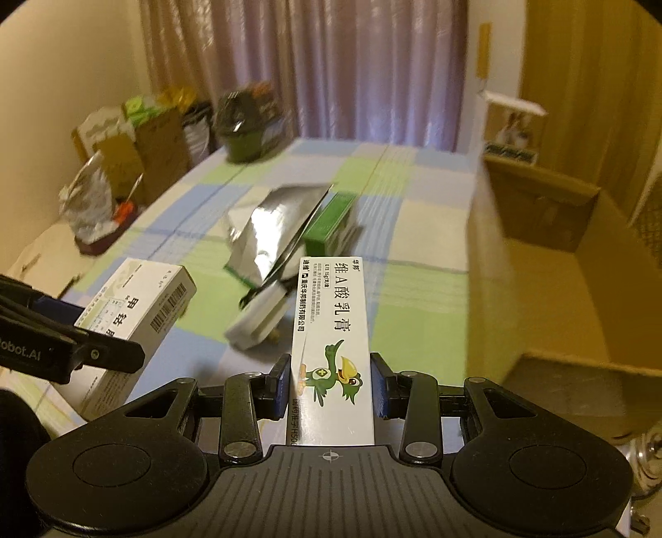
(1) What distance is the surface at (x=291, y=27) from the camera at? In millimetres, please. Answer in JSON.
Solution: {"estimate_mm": 1101}
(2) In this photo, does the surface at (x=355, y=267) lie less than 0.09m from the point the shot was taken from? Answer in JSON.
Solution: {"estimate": false}
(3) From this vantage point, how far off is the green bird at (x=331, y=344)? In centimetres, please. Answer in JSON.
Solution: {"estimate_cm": 13.4}
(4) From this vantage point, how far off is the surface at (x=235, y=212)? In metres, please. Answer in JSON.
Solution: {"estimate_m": 0.437}
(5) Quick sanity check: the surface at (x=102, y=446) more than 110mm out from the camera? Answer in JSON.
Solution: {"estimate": false}
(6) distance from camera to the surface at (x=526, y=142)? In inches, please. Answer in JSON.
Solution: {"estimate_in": 18.8}
